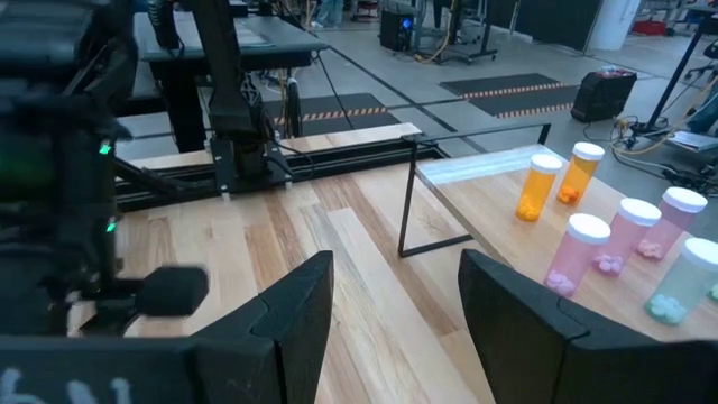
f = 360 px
z offset the spot at (x=260, y=102) from the spot at (x=686, y=299) - 32 centimeters
closer: the spot at (x=52, y=54) or the spot at (x=265, y=284) - the spot at (x=52, y=54)
the spot at (x=60, y=305) or the spot at (x=334, y=94) nearer camera - the spot at (x=60, y=305)
estimated depth of the spot at (x=528, y=227) - 35 centimeters
distance between the spot at (x=52, y=54) and the spot at (x=334, y=94) - 323 centimeters
